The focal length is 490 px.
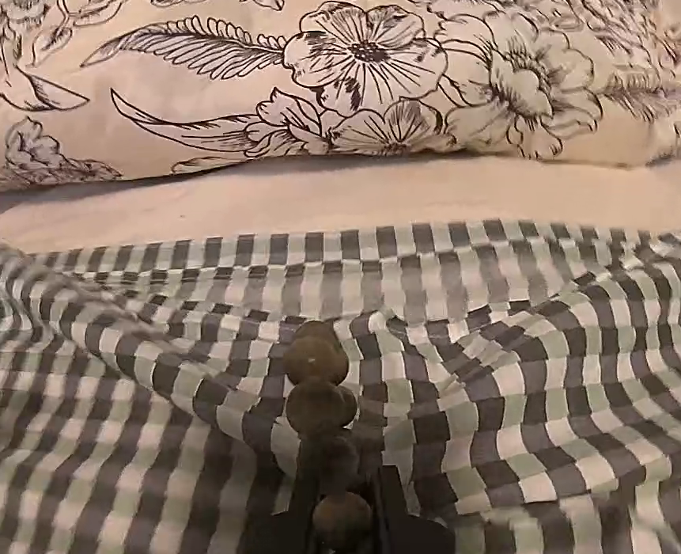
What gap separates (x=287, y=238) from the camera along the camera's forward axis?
10.18 inches

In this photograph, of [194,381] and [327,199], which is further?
[327,199]

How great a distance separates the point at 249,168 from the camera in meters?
0.341

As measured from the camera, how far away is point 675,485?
0.400ft

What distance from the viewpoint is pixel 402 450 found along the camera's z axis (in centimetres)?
13.2

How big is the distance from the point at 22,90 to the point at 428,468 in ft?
1.110

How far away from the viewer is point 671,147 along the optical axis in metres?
0.333

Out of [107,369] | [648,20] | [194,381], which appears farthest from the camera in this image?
[648,20]

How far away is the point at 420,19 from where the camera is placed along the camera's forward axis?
30.2 centimetres

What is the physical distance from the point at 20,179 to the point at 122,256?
0.150 meters

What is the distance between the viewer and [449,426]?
138 millimetres

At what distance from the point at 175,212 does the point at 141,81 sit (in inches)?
3.60

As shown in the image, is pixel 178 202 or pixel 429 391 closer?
pixel 429 391

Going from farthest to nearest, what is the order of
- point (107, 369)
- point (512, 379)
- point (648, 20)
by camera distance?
point (648, 20) → point (107, 369) → point (512, 379)

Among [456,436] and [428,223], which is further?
[428,223]

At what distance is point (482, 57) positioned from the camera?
0.981 feet

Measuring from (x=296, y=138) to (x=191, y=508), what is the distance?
23.6 cm

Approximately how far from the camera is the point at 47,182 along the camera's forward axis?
1.056 ft

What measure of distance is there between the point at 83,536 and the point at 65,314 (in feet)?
0.348

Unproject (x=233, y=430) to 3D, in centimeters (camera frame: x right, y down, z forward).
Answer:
(-3.6, 5.0, 15.3)

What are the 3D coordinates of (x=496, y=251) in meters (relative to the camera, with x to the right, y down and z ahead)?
(0.073, -0.013, 0.222)

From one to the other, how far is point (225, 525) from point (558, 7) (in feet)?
1.342

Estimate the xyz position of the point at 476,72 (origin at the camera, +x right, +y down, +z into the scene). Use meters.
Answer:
(0.089, -0.140, 0.300)
